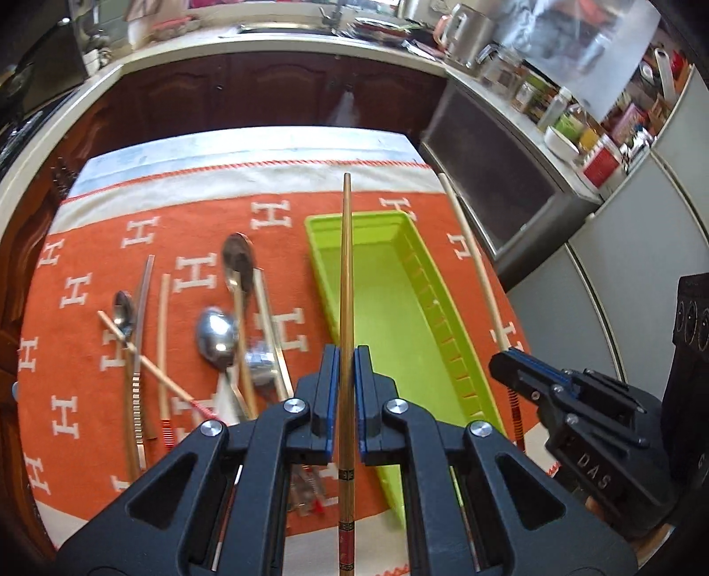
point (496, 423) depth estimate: 19.5 centimeters
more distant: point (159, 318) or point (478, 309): point (478, 309)
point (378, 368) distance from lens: 24.7 centimeters
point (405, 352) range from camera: 26.1 centimeters
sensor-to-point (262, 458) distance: 5.6 centimeters
